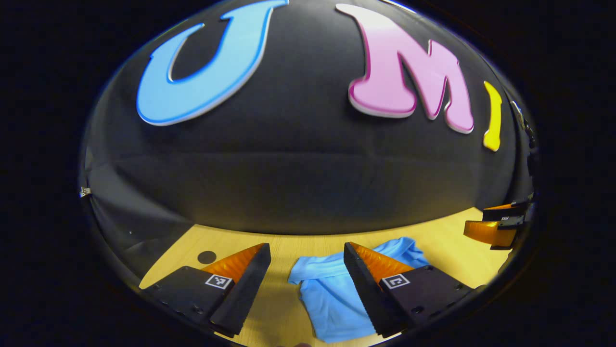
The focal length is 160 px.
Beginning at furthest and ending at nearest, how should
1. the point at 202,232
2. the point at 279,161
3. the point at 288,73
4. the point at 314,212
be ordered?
1. the point at 202,232
2. the point at 314,212
3. the point at 279,161
4. the point at 288,73

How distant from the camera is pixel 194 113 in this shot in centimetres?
17.3

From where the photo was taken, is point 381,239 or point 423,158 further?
point 381,239

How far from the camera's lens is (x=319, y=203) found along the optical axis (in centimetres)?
26.7

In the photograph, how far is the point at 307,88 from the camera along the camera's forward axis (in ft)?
0.559

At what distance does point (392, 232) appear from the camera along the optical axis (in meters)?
0.341

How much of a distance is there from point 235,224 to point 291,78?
0.348 meters

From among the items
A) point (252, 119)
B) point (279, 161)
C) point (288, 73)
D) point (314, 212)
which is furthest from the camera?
point (314, 212)

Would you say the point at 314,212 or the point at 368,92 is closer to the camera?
the point at 368,92

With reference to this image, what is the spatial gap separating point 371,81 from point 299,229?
1.108 feet

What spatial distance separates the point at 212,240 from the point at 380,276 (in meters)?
0.407

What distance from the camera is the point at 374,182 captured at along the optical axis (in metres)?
0.240

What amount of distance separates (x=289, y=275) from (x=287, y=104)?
0.334m

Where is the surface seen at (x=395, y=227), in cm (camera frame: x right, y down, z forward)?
(23.3, 15.1, 33.9)

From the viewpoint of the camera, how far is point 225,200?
0.881ft

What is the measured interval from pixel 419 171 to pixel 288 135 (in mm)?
237

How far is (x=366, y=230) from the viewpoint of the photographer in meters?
0.328

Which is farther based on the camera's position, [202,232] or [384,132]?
[202,232]

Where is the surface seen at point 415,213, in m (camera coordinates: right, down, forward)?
(0.266, 0.101, 0.304)

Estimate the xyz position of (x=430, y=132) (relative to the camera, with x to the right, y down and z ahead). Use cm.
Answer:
(20.9, -8.5, 18.8)

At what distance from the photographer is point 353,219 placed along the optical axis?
0.296 m

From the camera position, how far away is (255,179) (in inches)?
9.45

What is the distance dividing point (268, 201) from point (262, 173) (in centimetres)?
6.4
